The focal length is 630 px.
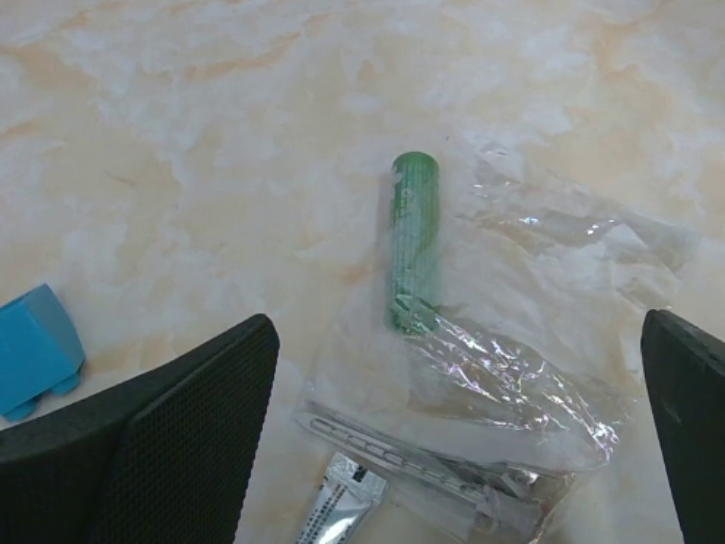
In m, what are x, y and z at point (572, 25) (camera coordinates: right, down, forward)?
(0.097, -0.114, 0.276)

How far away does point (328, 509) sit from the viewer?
0.19m

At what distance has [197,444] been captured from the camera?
109 millimetres

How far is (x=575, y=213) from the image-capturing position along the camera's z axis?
225mm

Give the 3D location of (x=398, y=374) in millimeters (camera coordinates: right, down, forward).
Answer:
(13, 34, 212)

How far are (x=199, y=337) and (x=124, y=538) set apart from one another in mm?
152

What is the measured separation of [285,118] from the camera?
0.28 meters

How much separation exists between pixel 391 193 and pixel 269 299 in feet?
0.20

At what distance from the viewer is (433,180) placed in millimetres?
232

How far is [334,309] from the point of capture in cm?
23.1

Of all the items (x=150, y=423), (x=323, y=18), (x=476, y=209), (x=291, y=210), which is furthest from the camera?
(x=323, y=18)

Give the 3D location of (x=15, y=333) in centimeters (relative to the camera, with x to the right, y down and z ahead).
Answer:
(-10.9, 1.9, 21.9)

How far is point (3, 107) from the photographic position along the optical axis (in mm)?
318

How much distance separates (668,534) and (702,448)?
86 mm

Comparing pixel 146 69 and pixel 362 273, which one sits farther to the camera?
pixel 146 69

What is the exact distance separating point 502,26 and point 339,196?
0.12 metres

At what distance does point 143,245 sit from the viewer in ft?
0.86

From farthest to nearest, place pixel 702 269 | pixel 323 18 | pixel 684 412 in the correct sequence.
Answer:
pixel 323 18
pixel 702 269
pixel 684 412

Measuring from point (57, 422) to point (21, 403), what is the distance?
0.15 meters

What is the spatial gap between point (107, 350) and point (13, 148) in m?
0.12

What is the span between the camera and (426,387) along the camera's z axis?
207mm

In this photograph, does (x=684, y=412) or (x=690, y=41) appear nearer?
(x=684, y=412)

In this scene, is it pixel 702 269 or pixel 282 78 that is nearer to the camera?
pixel 702 269
